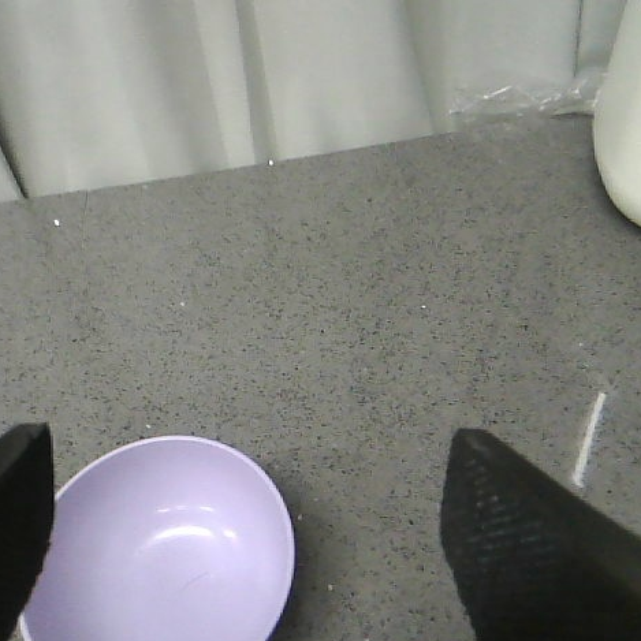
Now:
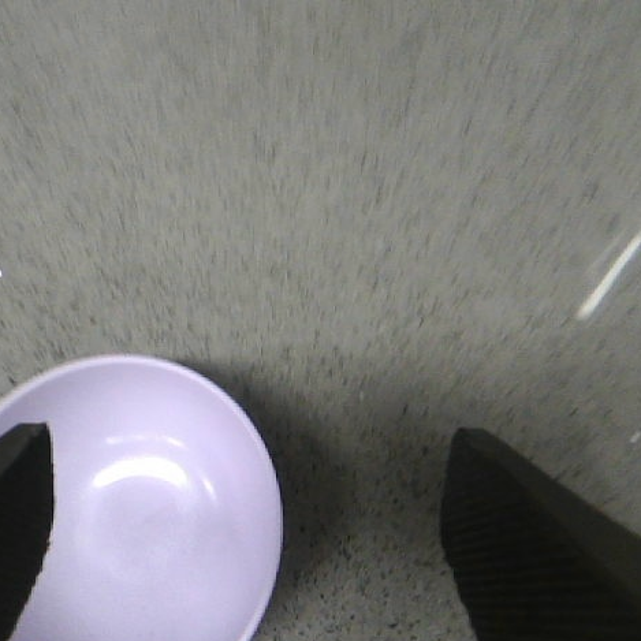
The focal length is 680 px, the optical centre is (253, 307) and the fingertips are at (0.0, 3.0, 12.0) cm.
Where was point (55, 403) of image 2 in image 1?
[114, 478]
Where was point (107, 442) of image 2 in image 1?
[156, 511]
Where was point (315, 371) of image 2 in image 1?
[319, 465]
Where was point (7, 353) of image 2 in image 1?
[73, 464]
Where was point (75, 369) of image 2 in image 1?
[129, 448]
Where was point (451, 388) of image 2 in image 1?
[429, 474]
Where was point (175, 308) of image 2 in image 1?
[206, 425]
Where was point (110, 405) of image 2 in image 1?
[157, 479]
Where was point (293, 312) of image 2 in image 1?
[299, 422]
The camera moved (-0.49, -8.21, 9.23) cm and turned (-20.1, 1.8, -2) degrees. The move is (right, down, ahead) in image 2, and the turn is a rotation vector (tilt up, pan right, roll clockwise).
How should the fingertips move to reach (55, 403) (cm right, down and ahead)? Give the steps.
In image 1: (114, 478)
Lens distortion: small
With the camera's turn undone = (114, 478) rotated by (20.1, -1.8, 2) degrees = (93, 231)
Disparity in y = 231 - 403 = -172 px
Pixels from centre = 231 - 307 = -76 px
Depth = (focal length * move down - pixels from centre * move ahead) / disparity = (680 * (-8.21) - (-76) * 9.23) / (-172) = (-5582.8 - (-701.48)) / (-172) = -4881.32 / (-172) = 28.4 cm
Right of the camera = (x - centre x) * depth / focal length = (55 - 253) * 28.4 / 680 = -8.3 cm
Down from the camera = (y - centre y) * depth / focal length = (403 - 307) * 28.4 / 680 = 4.0 cm
From the fingertips = (right, down, depth) - fingertips = (-8.3, 4.0, 28.4) - (0.0, 3.0, 12.0) = (-8.3, 1.0, 16.4) cm
Would the fingertips close on that exact spot? no
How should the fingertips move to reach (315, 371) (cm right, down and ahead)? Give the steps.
In image 1: (319, 465)
Lens distortion: small
With the camera's turn undone = (319, 465) rotated by (20.1, -1.8, 2) degrees = (295, 225)
Disparity in y = 225 - 371 = -146 px
Pixels from centre = 225 - 307 = -82 px
Depth = (focal length * move down - pixels from centre * move ahead) / disparity = (680 * (-8.21) - (-82) * 9.23) / (-146) = (-5582.8 - (-756.86)) / (-146) = -4825.94 / (-146) = 33.1 cm
Right of the camera = (x - centre x) * depth / focal length = (315 - 253) * 33.1 / 680 = 3.0 cm
Down from the camera = (y - centre y) * depth / focal length = (371 - 307) * 33.1 / 680 = 3.1 cm
From the fingertips = (right, down, depth) - fingertips = (3.0, 3.1, 33.1) - (0.0, 3.0, 12.0) = (3.0, 0.1, 21.1) cm
Would the fingertips close on that exact spot? no
